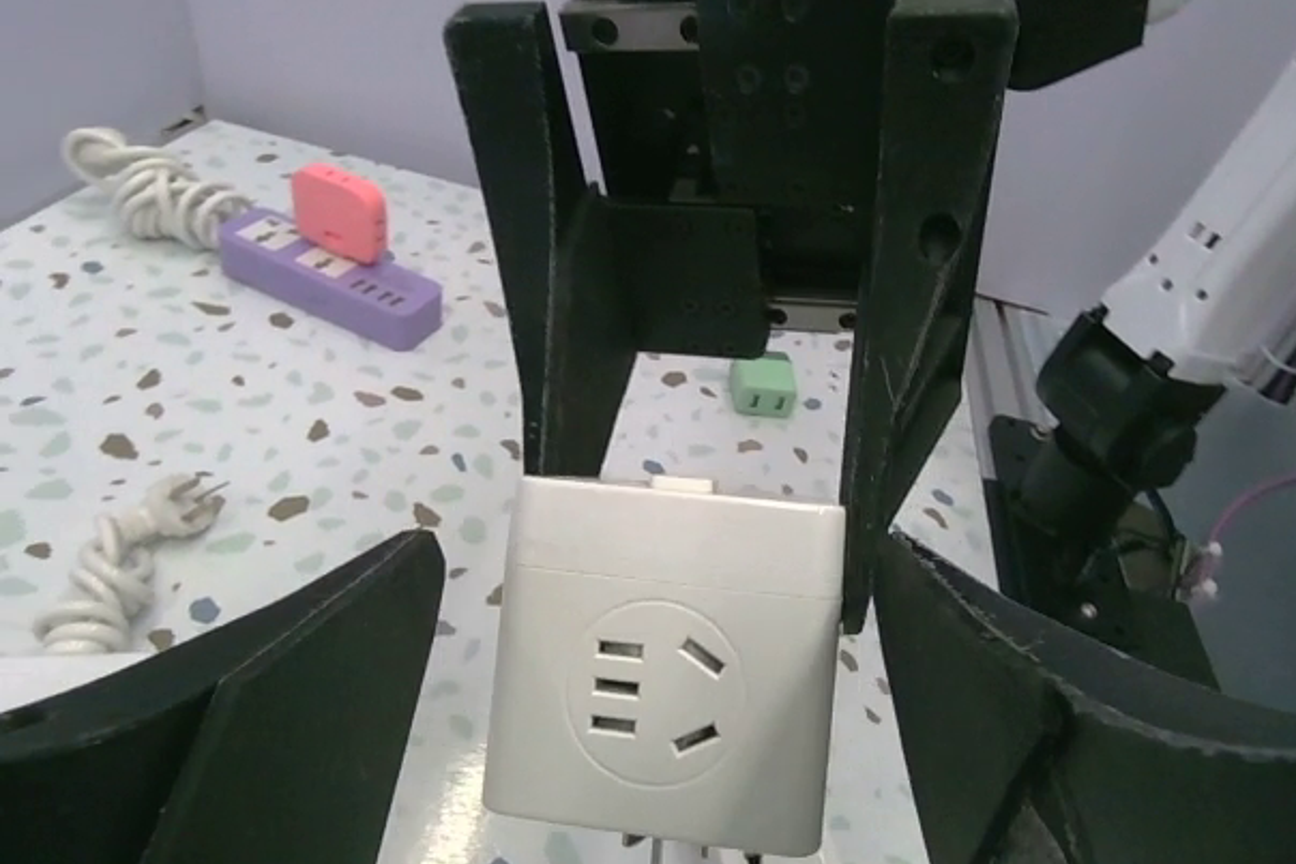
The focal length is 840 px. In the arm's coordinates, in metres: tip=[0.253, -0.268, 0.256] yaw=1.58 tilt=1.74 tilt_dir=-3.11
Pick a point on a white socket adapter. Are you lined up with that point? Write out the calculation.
White socket adapter: at (666, 702)
Where the gripper would land if lowered straight down: (654, 547)
Error right in the picture ≈ 0.005 m
Error up in the picture ≈ -0.023 m
Picture right, in the arm's axes = (cos(yaw), sin(yaw)) = (cos(1.58), sin(1.58)) = (-0.009, 1.000)
Picture up, in the arm's axes = (-sin(yaw), cos(yaw)) = (-1.000, -0.009)
Move = error right × picture right + error up × picture up = 0.005 × (-0.009, 1.000) + (-0.023) × (-1.000, -0.009) = (0.023, 0.005) m
Goal = tip + move = (0.253, -0.268) + (0.023, 0.005) = (0.276, -0.263) m
Length of the move = √(0.023² + 0.005²) = 0.024 m
Lined up (within 0.02 m)? 0.024 ≥ 0.02, so no
